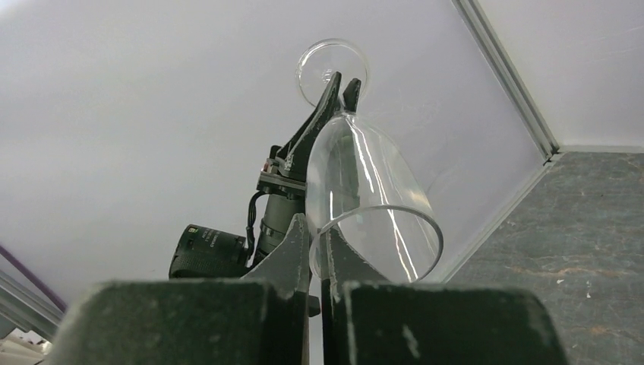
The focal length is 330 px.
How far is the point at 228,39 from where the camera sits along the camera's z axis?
0.60 meters

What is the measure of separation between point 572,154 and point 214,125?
2.576ft

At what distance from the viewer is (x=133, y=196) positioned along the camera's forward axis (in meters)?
0.59

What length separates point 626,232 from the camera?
532 mm

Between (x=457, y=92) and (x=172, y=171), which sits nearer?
(x=172, y=171)

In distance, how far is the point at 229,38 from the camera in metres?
0.60

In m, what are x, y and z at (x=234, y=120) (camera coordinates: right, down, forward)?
(-0.163, -0.119, 0.619)

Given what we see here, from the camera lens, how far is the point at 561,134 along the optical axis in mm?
779

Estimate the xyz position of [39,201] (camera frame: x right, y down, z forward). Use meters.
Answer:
(-0.473, 0.031, 0.548)

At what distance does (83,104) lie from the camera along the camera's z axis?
1.792 ft

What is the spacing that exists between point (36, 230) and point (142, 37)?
374mm

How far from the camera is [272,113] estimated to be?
2.093ft

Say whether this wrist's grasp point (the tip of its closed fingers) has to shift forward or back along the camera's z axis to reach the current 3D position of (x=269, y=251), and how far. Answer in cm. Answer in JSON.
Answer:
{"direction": "forward", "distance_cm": 13.3}

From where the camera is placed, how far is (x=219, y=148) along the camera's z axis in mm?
618

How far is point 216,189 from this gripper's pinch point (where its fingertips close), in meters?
0.52

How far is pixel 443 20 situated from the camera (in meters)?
0.72

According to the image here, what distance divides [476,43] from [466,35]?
0.106ft

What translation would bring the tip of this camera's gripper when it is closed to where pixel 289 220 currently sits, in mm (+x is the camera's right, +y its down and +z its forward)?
(-24, 14, 126)

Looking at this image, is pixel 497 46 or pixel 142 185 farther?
pixel 497 46

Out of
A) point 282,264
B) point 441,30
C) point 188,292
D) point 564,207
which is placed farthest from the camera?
point 441,30

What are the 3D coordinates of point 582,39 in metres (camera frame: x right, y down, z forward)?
(0.482, -0.265, 0.597)

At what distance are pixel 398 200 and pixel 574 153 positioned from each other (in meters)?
0.82

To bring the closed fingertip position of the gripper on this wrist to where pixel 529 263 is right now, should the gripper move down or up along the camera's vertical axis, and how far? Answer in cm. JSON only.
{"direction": "down", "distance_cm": 13.2}

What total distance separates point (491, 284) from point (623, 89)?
1.430ft

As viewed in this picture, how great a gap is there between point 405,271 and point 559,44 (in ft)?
2.38

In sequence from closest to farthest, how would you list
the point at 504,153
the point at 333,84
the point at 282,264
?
the point at 282,264 → the point at 333,84 → the point at 504,153

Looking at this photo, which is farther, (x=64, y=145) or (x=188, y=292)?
(x=64, y=145)
